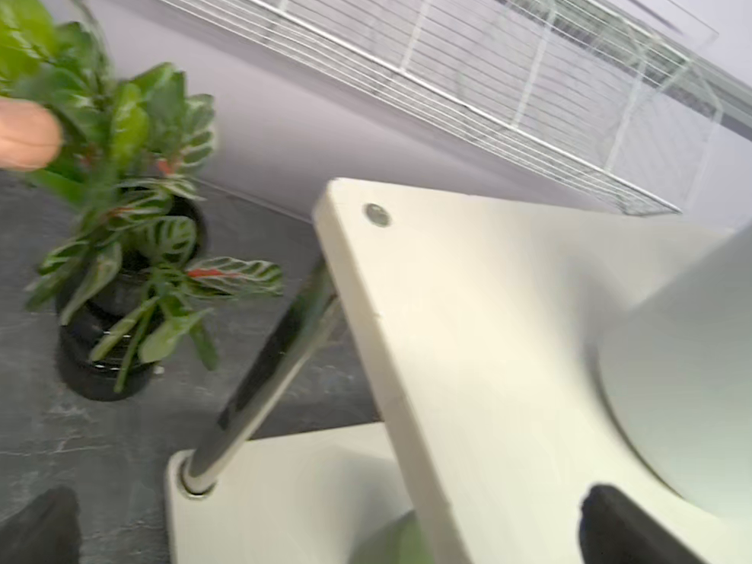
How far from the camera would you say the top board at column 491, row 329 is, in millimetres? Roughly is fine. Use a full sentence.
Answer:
The camera is separated from the top board at column 491, row 329 by 195 mm.
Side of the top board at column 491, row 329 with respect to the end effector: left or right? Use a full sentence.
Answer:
With respect to the fingers, the top board at column 491, row 329 is located on the right.
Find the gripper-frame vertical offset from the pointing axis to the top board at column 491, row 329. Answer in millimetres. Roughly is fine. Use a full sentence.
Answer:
The up/down move of the end effector in its own frame that lines it up with the top board at column 491, row 329 is 33 mm down.
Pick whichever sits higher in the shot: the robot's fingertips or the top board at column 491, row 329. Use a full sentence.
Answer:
In the shot, the top board at column 491, row 329 appears higher than the robot's fingertips.
